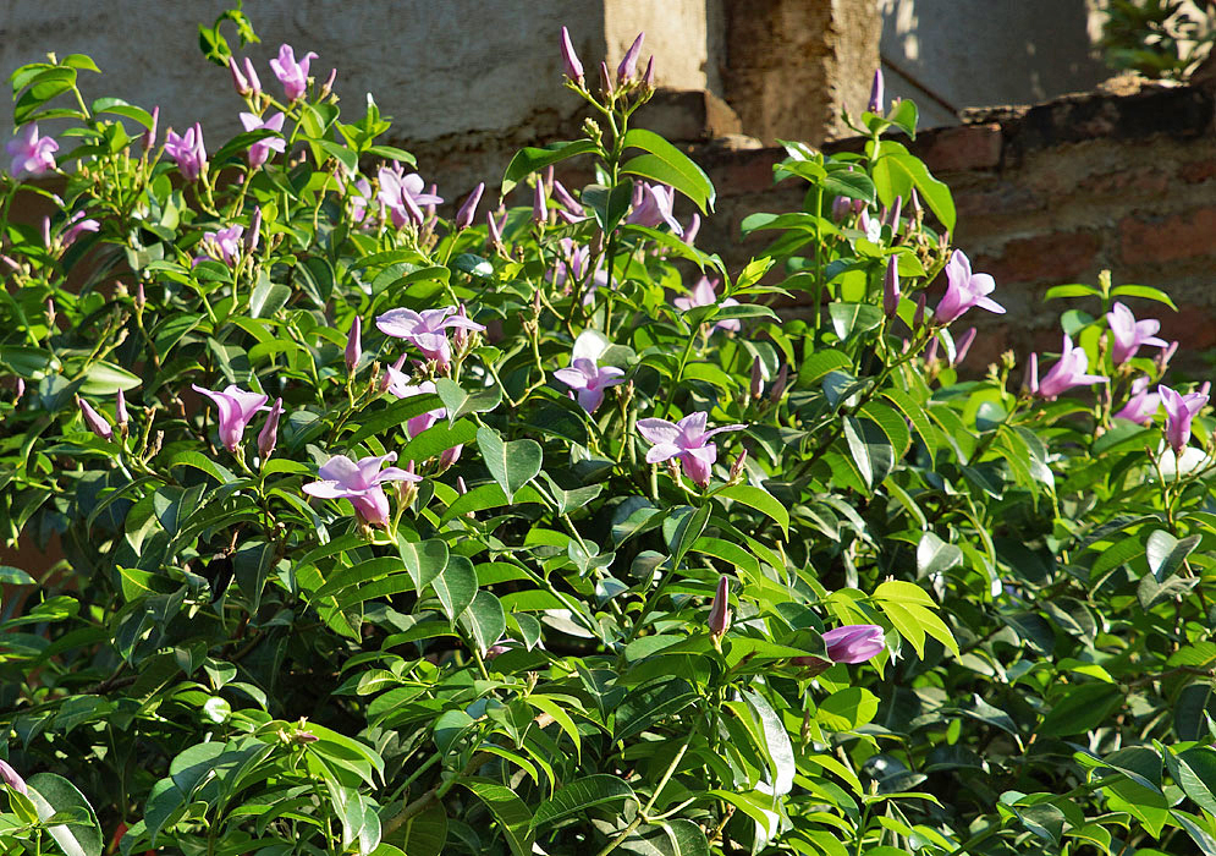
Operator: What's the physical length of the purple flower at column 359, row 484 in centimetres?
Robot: About 6.0 centimetres.
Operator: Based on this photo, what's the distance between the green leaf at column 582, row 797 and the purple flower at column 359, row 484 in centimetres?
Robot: roughly 20.7 centimetres
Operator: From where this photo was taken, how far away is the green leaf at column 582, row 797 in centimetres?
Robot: I'd say 100.1 centimetres.
